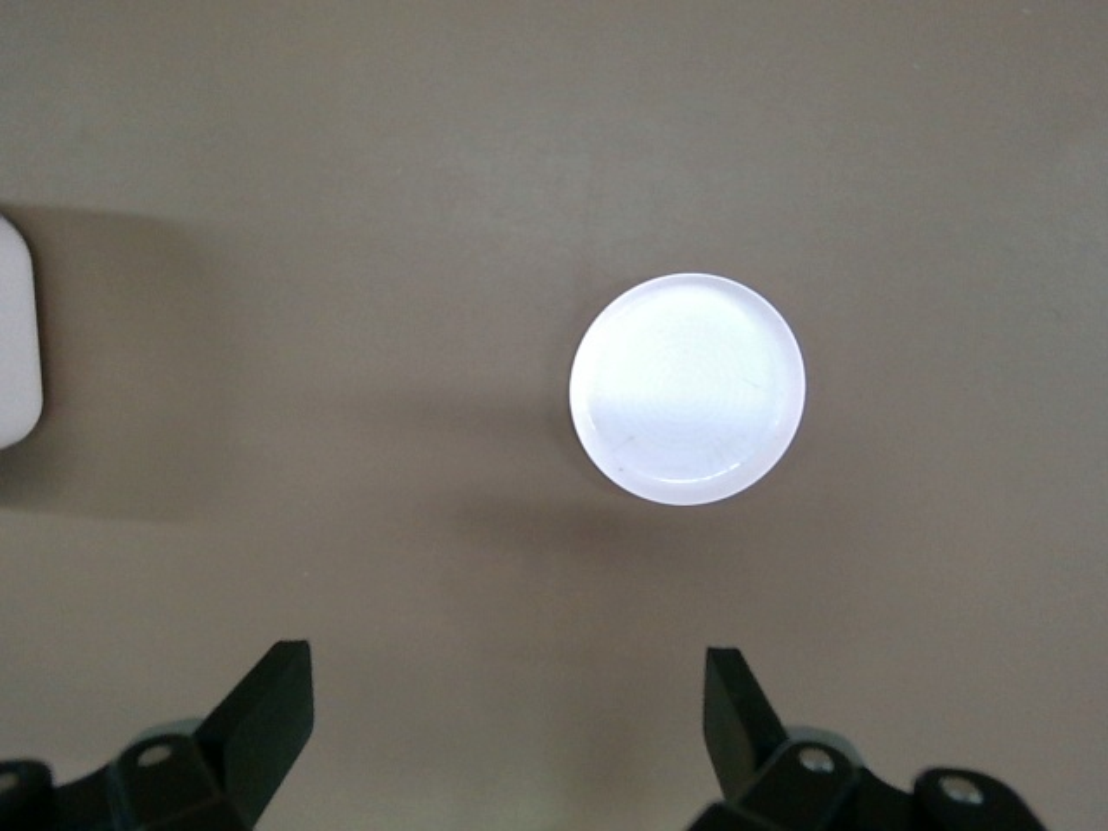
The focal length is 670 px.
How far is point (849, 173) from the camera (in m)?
0.51
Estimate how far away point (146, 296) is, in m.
0.55
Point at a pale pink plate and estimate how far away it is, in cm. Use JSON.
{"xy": [688, 388], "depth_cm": 54.3}
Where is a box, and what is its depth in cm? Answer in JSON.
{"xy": [14, 338], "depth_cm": 51.5}
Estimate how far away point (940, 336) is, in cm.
53.3
